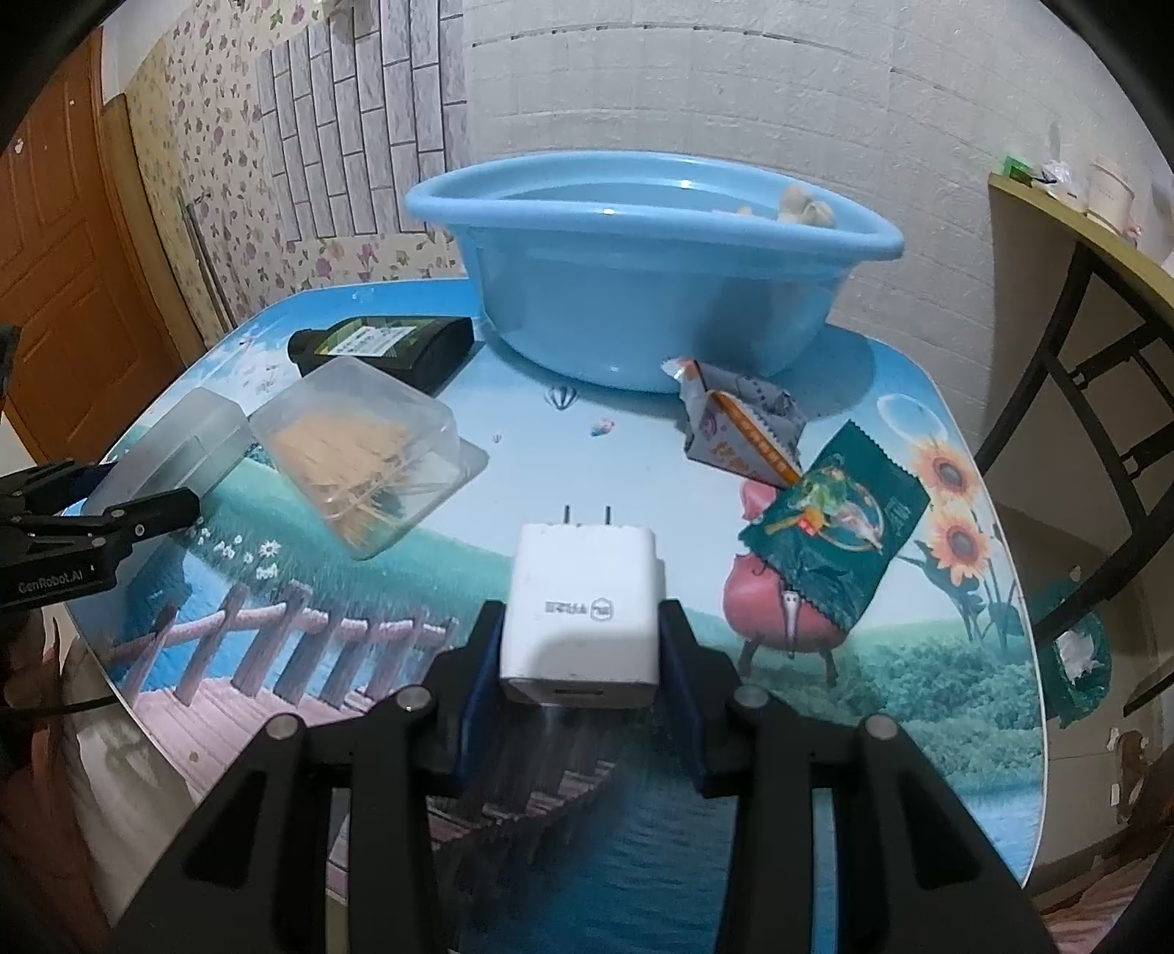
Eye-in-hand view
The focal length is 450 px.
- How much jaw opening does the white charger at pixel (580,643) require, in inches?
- around 1.4 in
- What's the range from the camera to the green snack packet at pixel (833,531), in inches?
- around 5.5 in
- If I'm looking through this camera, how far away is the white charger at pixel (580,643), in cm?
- around 9.9 cm
